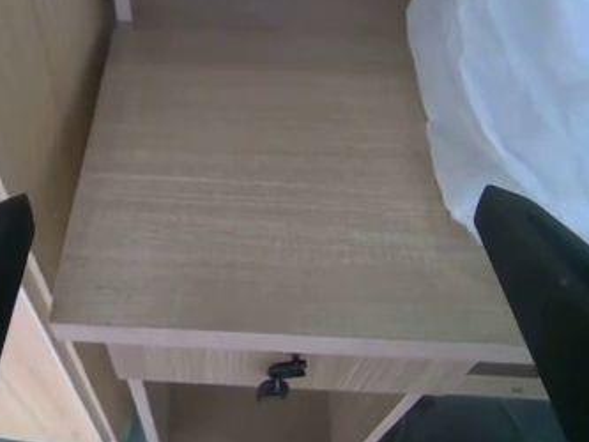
| range to the spot at <368, 304> | 41.4 cm |
| the spot at <62, 428> camera range | 82.4 cm |
| the spot at <319, 373> depth | 49.1 cm |
